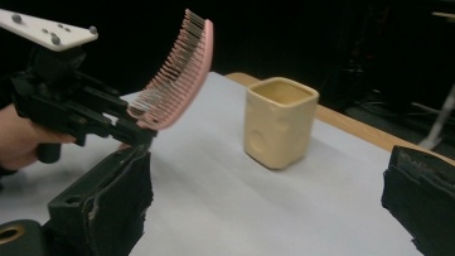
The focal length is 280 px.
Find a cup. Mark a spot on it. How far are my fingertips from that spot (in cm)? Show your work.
Where the fingertips would meet: pixel (260, 159), depth ≈ 11.2 cm
Cup: pixel (281, 143), depth ≈ 36.9 cm
Forward = object depth - fingertip depth = 36.9 - 11.2 = 25.7 cm
Right of the fingertips ≈ 4.8 cm
Down from the fingertips ≈ -0.7 cm
Straight-line distance = √(forward² + right² + down²) = √(25.7² + 4.8² + (-0.7)²) = 26.2 cm
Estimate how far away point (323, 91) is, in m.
1.72
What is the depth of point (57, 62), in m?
0.25
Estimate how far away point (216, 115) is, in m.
0.54
